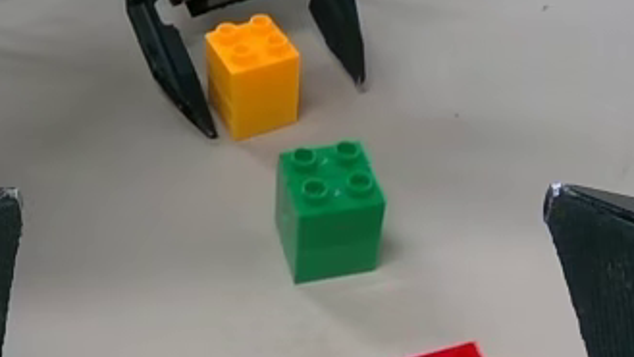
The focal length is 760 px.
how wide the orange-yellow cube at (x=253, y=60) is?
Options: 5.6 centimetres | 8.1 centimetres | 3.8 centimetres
3.8 centimetres
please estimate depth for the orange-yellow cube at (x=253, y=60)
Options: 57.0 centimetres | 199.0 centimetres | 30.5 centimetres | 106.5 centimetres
30.5 centimetres
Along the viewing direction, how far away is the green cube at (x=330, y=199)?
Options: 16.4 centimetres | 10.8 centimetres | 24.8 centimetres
24.8 centimetres
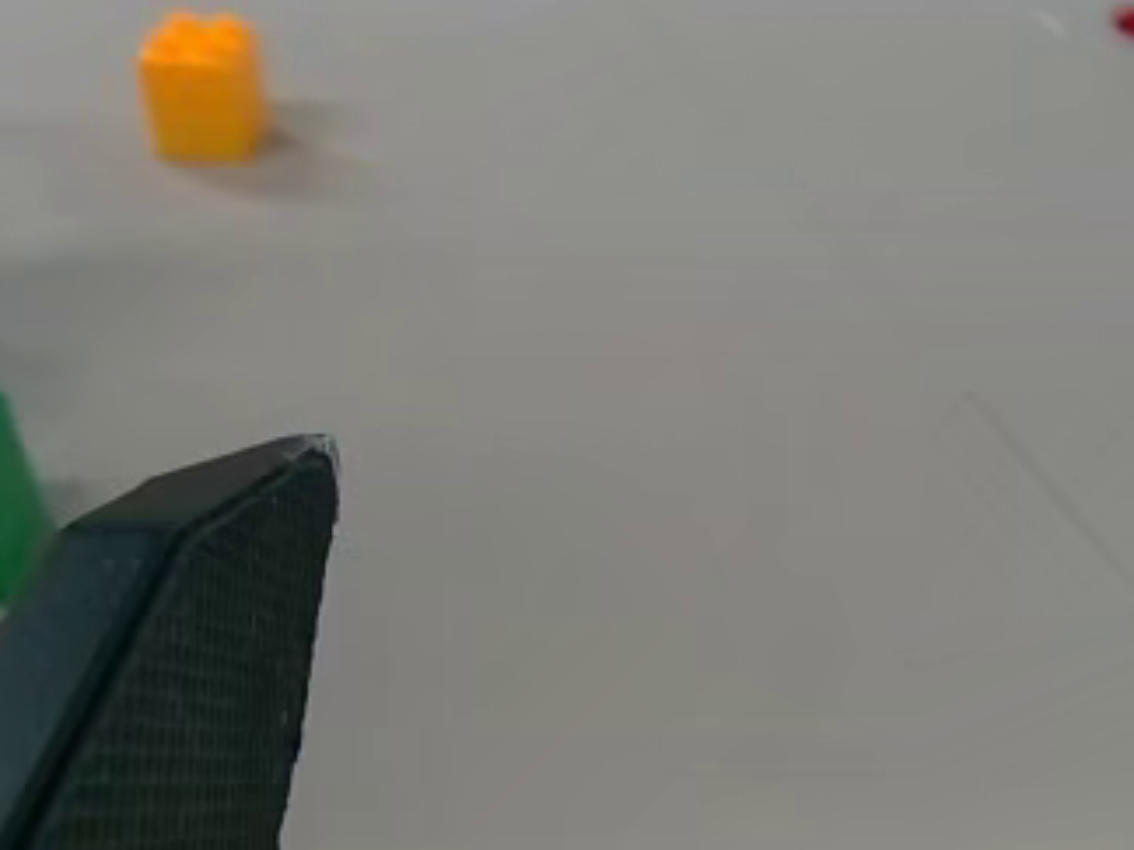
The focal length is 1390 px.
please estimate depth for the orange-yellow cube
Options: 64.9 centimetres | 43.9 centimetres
43.9 centimetres
